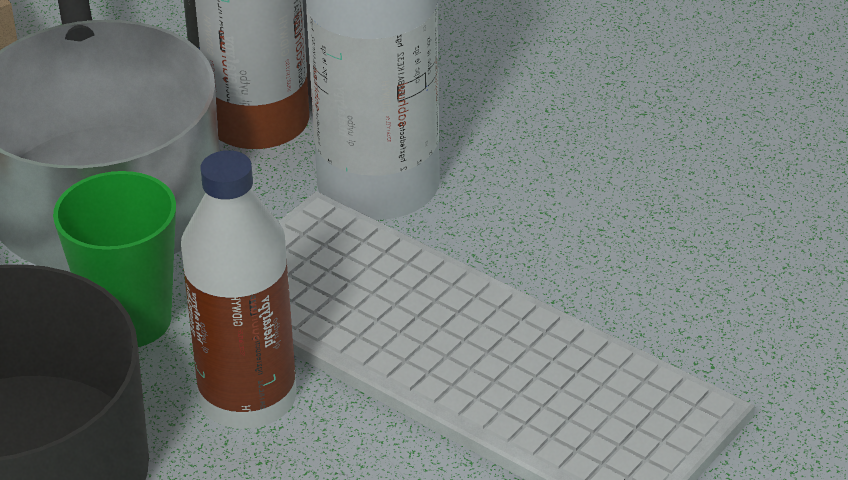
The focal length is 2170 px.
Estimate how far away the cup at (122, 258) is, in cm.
138.6
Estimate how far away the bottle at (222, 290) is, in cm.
133.2
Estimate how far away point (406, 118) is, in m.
1.477
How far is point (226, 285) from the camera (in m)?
1.295
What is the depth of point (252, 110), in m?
1.568
